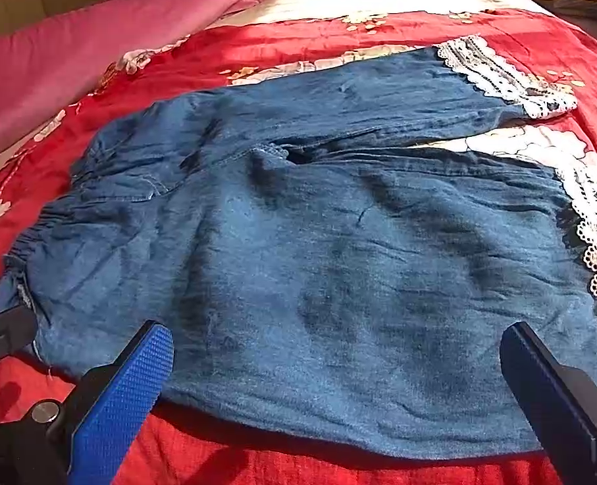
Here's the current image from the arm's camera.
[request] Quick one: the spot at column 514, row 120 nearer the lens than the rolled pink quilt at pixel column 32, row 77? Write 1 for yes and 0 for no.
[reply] 1
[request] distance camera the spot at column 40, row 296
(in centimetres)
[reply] 24.6 centimetres
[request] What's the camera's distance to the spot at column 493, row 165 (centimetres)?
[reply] 26.8 centimetres
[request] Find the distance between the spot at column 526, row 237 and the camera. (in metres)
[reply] 0.223 metres
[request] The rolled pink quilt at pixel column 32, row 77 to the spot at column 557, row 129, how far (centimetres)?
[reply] 83.9 centimetres
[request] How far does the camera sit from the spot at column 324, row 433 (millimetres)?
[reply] 170 millimetres
